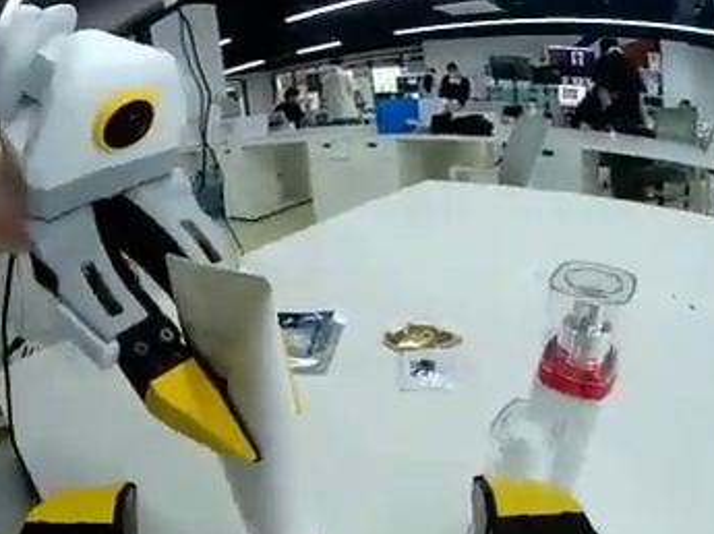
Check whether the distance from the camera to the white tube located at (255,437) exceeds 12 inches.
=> nope
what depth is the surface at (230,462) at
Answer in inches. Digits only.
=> 6.5
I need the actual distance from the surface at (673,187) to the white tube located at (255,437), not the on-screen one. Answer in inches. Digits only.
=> 145.9
